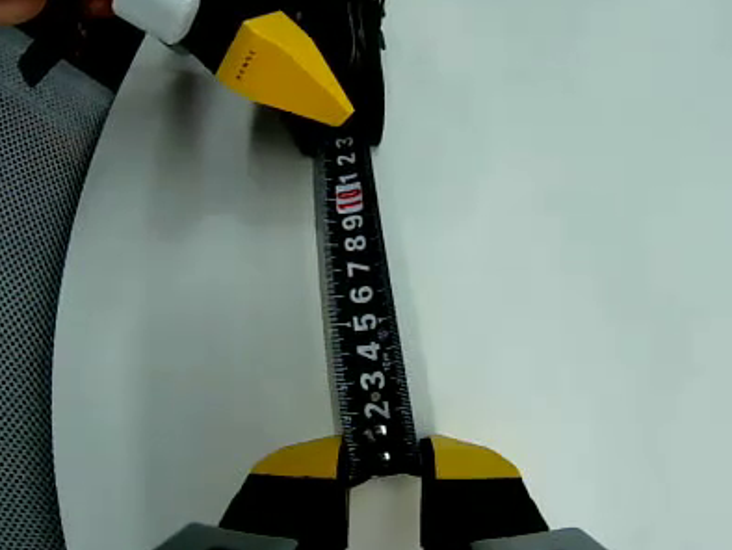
Does the tape measure at (379, 443) stretch wider than 10 millimetres?
(A) Yes
(B) No
Answer: A
